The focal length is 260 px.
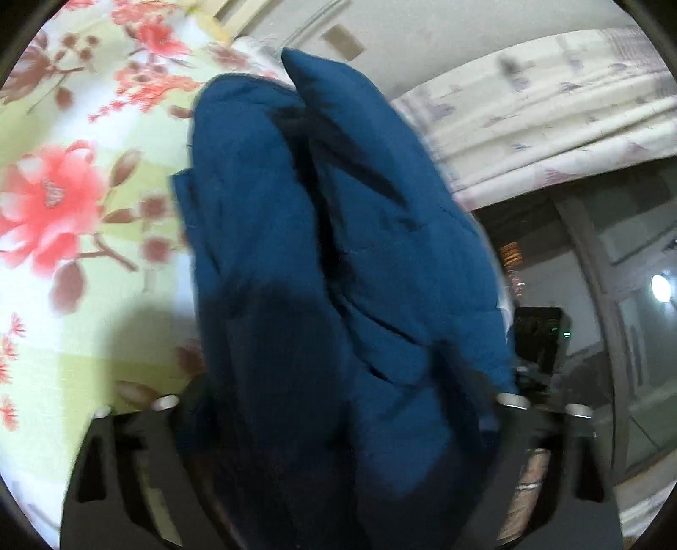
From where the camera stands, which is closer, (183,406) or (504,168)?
(183,406)

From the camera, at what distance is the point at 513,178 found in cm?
55.9

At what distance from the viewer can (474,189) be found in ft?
2.042

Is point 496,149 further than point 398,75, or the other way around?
point 398,75

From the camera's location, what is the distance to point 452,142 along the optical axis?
2.448 feet

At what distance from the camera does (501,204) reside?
103.5 cm

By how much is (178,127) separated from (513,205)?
4.358ft

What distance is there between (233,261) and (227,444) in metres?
0.074

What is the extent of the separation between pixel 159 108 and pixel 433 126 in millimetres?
956

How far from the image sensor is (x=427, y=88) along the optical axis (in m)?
0.740

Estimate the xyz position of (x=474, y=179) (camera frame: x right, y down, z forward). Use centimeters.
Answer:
(37.4, -27.9, 62.1)

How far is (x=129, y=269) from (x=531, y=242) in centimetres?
152.6

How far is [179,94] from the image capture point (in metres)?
0.139

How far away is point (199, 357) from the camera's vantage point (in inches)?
4.14

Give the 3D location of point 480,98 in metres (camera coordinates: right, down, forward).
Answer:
(0.523, -0.676, 0.695)

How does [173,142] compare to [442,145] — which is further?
[442,145]

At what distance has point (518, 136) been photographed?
604 millimetres

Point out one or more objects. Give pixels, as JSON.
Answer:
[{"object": "pale curtain", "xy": [550, 119]}, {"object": "dark glass door", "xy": [614, 296]}, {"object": "dark blue padded jacket", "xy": [330, 262]}, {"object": "flowered bedspread", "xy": [64, 203]}]
